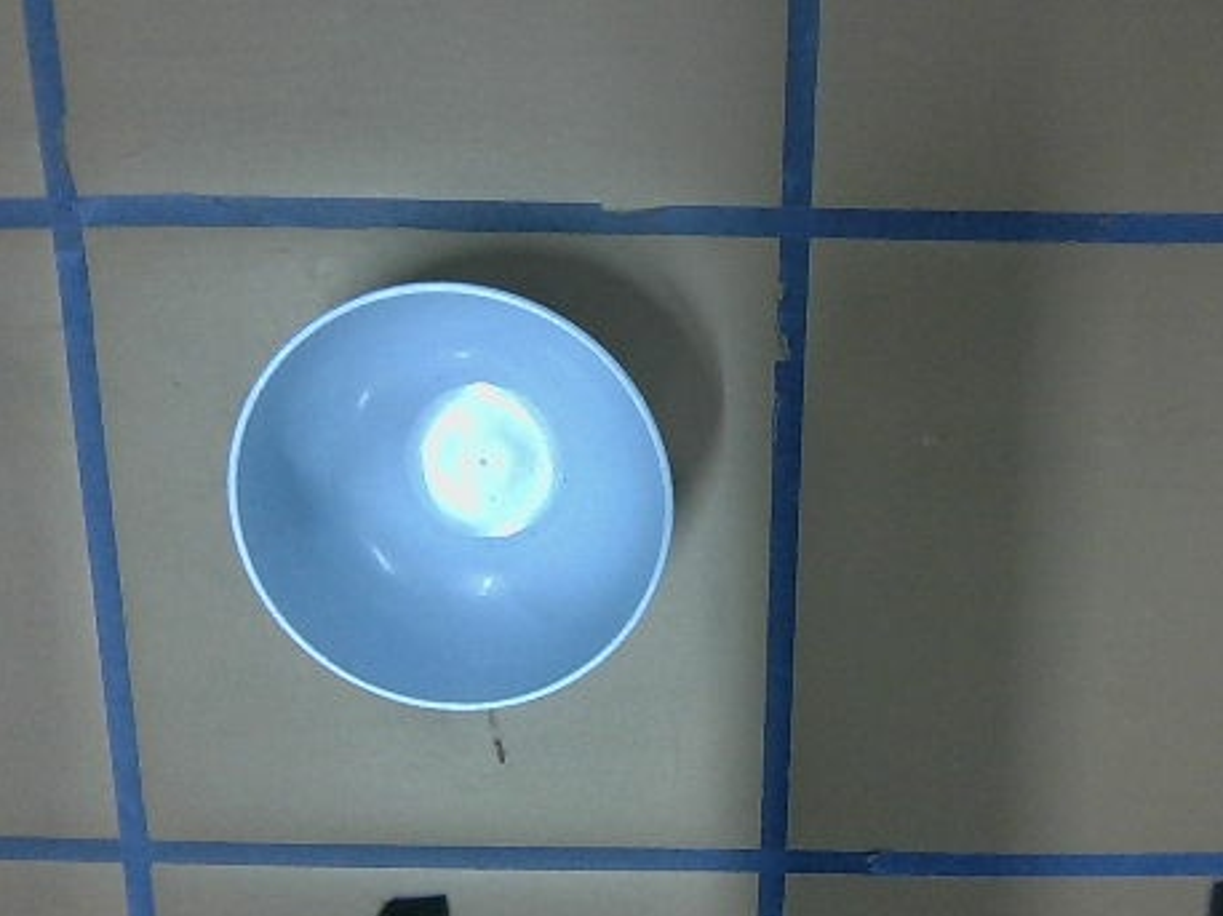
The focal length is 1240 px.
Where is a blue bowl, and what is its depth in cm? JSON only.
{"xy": [447, 482], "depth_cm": 42.8}
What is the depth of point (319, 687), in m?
0.455
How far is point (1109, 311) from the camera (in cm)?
41.8
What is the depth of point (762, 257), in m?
0.415
